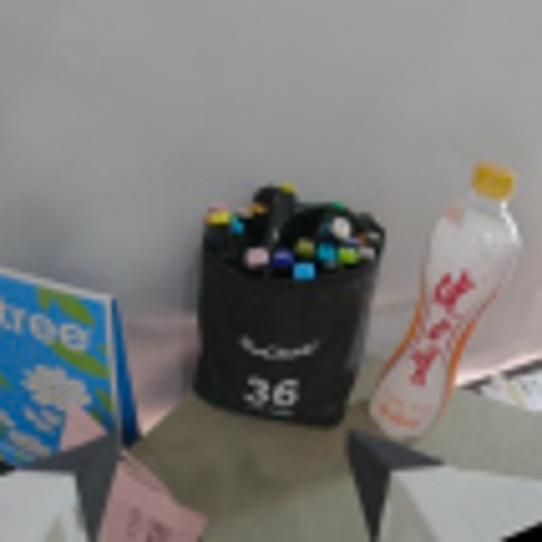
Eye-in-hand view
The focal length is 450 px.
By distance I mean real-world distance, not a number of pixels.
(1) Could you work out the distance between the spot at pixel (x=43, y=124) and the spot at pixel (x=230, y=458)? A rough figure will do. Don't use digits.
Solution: thirty centimetres
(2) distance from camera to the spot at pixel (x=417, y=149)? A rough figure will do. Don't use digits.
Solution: forty-two centimetres
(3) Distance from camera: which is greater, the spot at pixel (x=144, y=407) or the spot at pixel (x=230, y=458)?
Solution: the spot at pixel (x=144, y=407)
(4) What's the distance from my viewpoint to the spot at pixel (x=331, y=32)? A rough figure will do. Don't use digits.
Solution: thirty-four centimetres
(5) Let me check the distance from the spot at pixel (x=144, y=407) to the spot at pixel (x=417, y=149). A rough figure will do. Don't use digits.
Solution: forty-two centimetres
